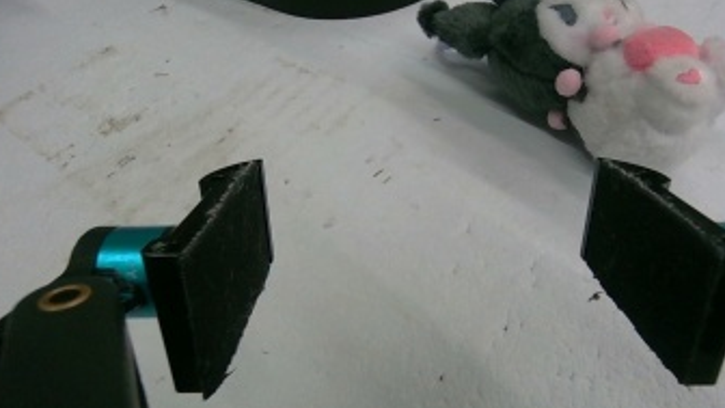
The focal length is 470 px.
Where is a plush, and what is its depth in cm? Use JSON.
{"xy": [607, 74], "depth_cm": 16.9}
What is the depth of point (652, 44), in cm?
16.2
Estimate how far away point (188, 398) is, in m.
0.15
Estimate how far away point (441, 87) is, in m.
0.24
